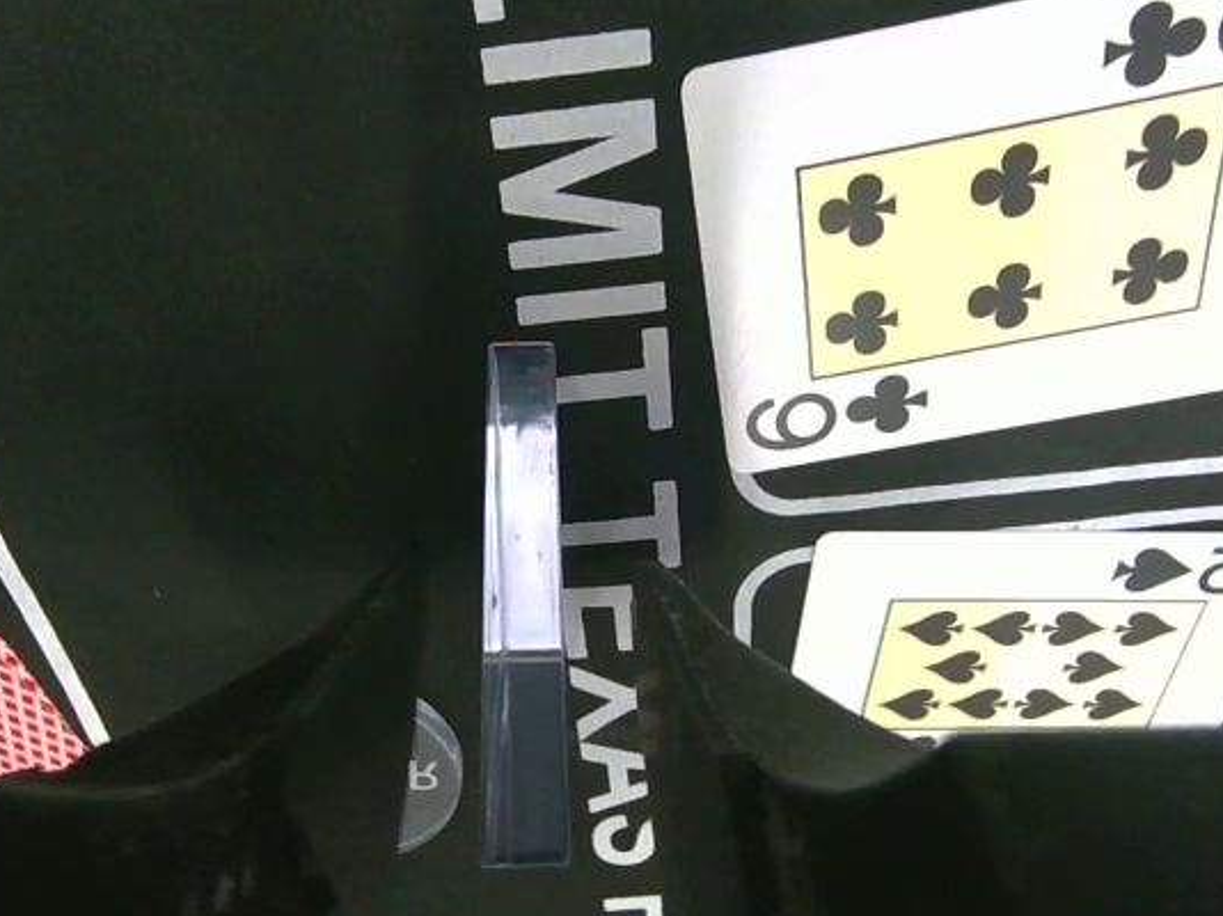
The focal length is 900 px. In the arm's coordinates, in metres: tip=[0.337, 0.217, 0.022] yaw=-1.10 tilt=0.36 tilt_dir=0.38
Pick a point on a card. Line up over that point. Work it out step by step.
Card: at (995, 218)
Going straight down, the gripper lands at: (526, 582)
Gap right in the image ≈ 0.068 m
Gap up in the image ≈ 0.056 m
Image right, in the arm's axes = (cos(yaw), sin(yaw)) = (cos(-1.10), sin(-1.10)) = (0.454, -0.891)
Image up, in the arm's axes = (-sin(yaw), cos(yaw)) = (0.891, 0.454)
Move = gap right * image right + gap up * image up = 0.068 * (0.454, -0.891) + 0.056 * (0.891, 0.454) = (0.081, -0.035) m
New position = tip + move = (0.337, 0.217) + (0.081, -0.035) = (0.418, 0.182) m
Distance to move = sqrt(0.081^2 + (-0.035)^2) = 0.088 m
Lined up before the move (within 0.02 m)? 0.088 >= 0.02, so no
